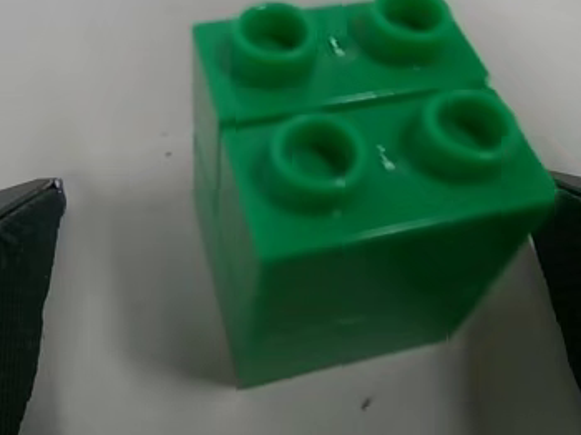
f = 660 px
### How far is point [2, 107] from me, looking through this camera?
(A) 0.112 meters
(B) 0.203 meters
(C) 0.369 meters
A

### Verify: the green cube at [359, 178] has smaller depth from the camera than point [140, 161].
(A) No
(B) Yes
B

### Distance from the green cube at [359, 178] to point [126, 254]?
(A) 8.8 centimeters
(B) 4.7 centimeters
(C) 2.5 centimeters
B

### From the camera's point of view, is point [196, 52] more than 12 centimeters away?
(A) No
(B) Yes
A

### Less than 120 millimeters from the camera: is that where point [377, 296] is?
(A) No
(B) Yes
B

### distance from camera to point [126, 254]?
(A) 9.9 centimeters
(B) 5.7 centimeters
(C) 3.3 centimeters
A

